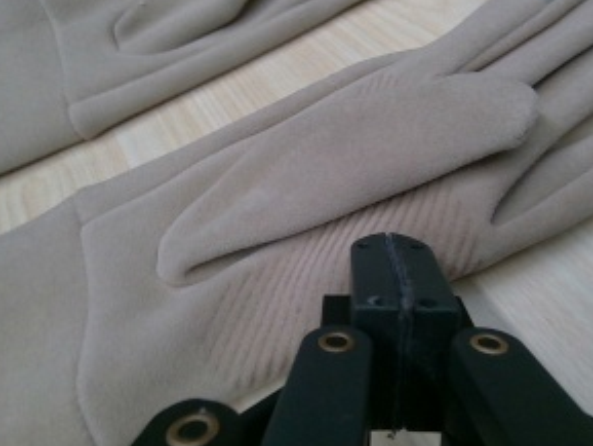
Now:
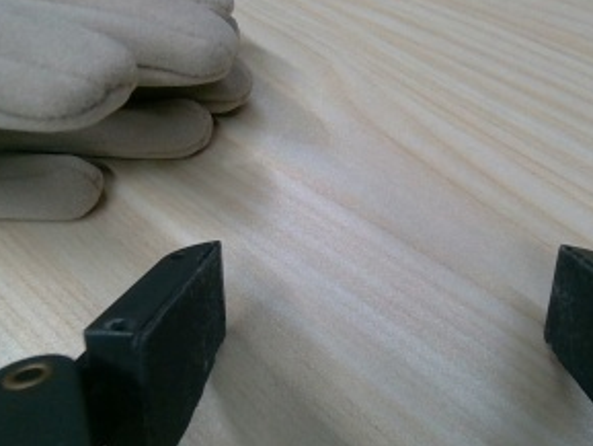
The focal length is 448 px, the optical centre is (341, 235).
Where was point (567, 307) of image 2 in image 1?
on the gripper
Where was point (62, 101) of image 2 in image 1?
moved
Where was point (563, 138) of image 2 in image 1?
out of view
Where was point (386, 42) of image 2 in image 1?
out of view
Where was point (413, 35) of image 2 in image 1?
out of view
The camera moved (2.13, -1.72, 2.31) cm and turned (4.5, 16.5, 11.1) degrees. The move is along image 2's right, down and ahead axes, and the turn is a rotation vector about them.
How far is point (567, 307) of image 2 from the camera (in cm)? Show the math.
Same point in image 1: it moves with the camera, so can't triangulate
Depth ≈ 8.4 cm
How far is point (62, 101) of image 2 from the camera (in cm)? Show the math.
Same point in image 1: it moved, so can't triangulate
Depth ≈ 9.0 cm
